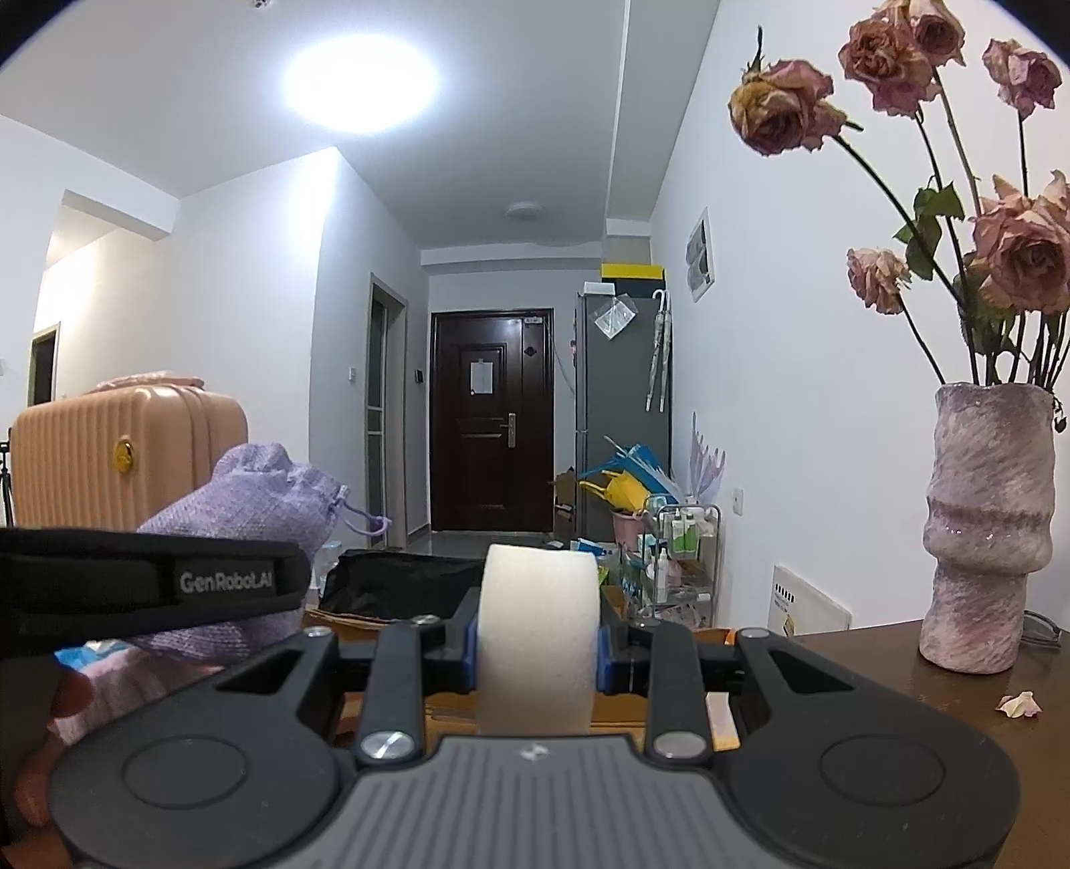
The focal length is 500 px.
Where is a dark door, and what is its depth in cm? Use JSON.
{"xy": [492, 415], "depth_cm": 466.2}
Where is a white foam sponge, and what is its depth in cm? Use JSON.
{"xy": [539, 636], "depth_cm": 10.6}
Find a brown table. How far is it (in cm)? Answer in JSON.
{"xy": [937, 676], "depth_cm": 28.9}
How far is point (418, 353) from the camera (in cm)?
434.3
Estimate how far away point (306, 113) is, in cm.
193.8
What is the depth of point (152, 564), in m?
0.069
